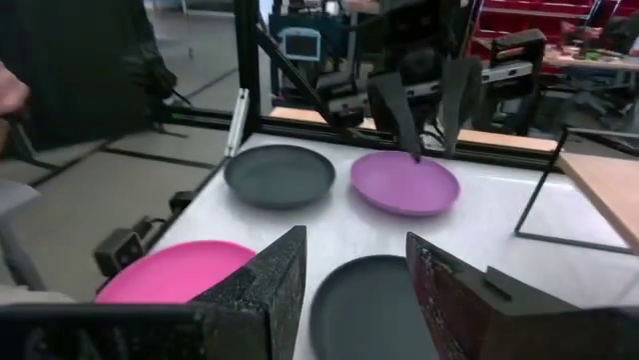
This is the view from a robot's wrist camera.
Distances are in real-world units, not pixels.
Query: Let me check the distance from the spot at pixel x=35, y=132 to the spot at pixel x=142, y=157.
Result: ~25.9 in
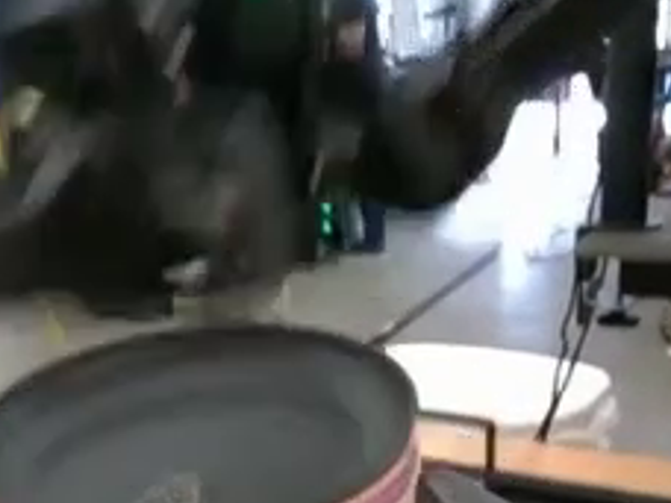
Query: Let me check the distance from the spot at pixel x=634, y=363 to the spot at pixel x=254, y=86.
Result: ~126.7 in
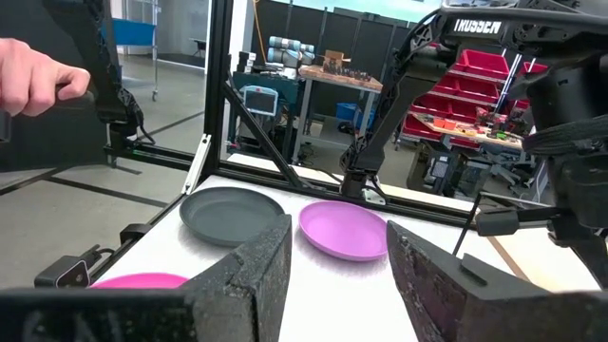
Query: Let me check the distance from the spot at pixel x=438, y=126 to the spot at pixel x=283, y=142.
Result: ~59.1 in
